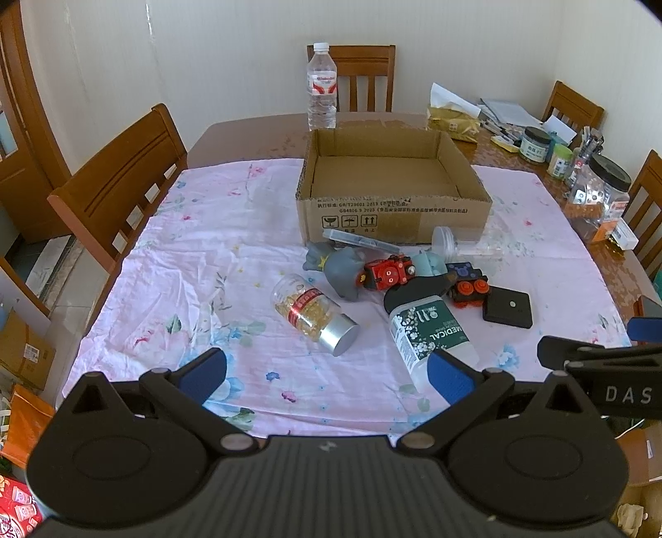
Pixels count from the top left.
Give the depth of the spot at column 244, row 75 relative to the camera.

approximately 119.8 cm

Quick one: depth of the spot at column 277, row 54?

approximately 113.0 cm

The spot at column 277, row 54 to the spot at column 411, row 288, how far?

approximately 134.8 cm

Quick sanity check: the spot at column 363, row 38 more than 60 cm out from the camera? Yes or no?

yes

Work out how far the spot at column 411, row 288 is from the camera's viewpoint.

approximately 33.2 cm

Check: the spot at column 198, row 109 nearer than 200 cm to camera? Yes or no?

yes

